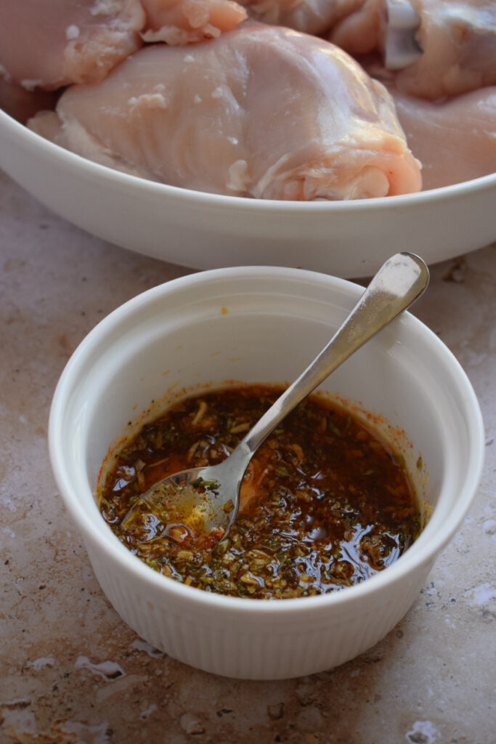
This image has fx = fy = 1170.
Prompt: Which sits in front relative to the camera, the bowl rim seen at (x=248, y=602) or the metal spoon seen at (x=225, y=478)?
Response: The bowl rim

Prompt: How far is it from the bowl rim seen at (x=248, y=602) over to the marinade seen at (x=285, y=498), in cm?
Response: 5.1 centimeters

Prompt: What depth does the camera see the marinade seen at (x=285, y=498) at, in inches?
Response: 11.2 inches

